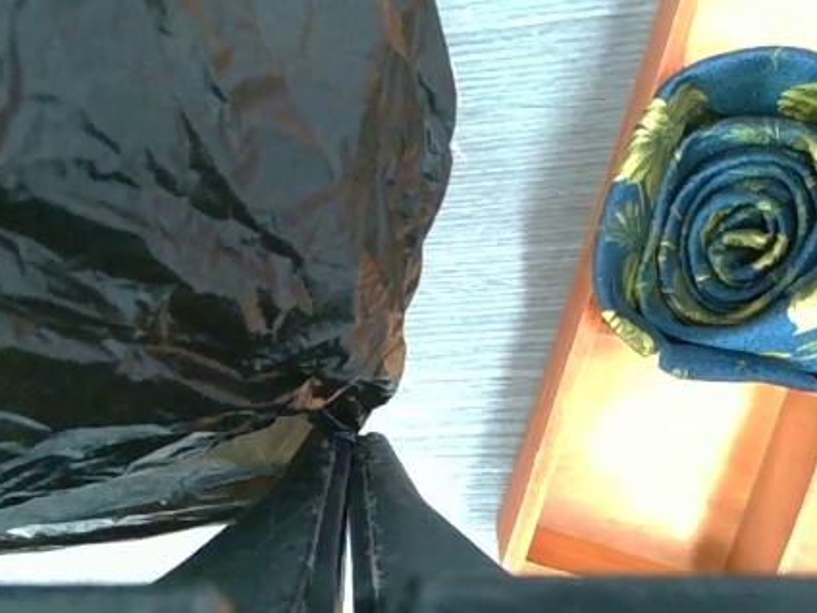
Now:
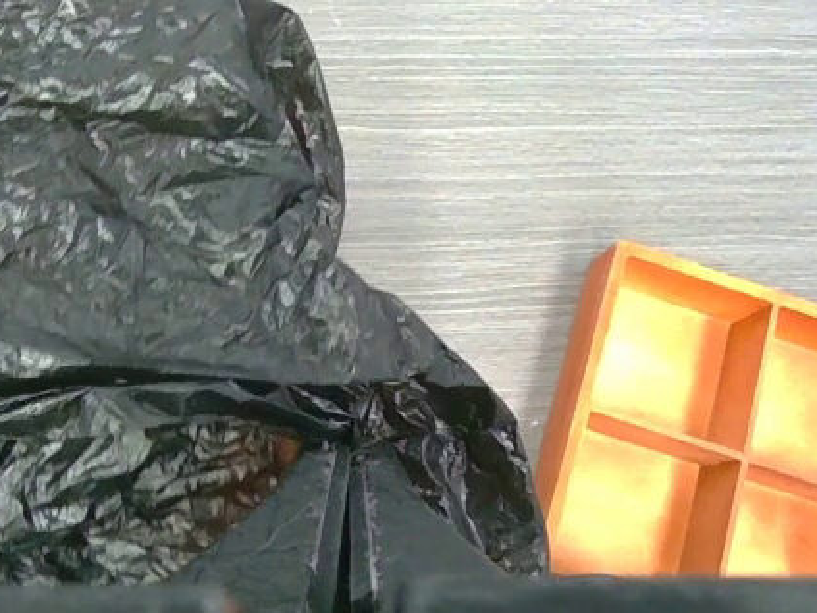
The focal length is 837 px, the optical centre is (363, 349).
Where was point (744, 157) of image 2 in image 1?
out of view
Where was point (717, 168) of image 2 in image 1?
out of view
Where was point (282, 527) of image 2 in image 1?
on the gripper
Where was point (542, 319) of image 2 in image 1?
out of view
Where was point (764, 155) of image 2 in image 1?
out of view
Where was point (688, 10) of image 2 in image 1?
out of view
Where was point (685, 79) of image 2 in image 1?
out of view
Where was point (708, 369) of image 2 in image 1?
out of view
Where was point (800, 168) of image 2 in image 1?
out of view
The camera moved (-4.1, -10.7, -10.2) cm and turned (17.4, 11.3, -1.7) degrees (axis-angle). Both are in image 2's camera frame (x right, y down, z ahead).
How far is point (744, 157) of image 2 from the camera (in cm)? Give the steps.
Match in image 1: out of view, so can't triangulate
Depth by eye ≈ 49.7 cm
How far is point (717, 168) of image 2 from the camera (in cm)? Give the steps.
Match in image 1: out of view, so can't triangulate
Depth by eye ≈ 49.4 cm
